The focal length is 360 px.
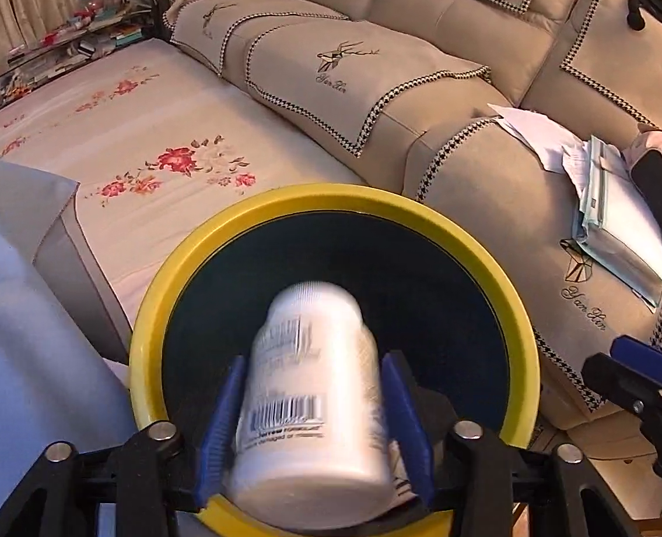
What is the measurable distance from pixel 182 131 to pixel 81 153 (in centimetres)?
37.7

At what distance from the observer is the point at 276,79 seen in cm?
97.1

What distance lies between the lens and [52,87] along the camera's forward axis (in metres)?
1.30

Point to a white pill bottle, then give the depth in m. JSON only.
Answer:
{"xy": [310, 410], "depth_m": 0.086}

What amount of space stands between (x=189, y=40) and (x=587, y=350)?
5.820 feet

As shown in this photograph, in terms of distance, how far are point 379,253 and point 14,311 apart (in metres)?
0.25

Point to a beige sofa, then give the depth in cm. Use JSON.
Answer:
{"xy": [430, 67], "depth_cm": 83.6}

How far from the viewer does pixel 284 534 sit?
0.13m

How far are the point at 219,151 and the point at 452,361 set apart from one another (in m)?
0.96

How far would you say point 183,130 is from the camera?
41.70 inches

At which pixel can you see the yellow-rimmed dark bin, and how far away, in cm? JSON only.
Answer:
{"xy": [517, 323], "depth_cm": 19.9}

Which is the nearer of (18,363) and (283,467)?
(283,467)

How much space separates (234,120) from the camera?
1.11 m

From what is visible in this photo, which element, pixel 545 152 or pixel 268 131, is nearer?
pixel 545 152

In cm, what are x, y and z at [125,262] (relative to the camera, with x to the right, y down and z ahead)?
(-47.8, -1.6, 74.3)

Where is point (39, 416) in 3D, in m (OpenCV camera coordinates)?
(-0.119, 0.061, 0.102)

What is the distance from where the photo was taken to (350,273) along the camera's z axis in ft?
0.94

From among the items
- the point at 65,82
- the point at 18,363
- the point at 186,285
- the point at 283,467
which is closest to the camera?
the point at 283,467

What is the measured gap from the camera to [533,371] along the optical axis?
18.1 cm

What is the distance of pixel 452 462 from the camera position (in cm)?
6.6
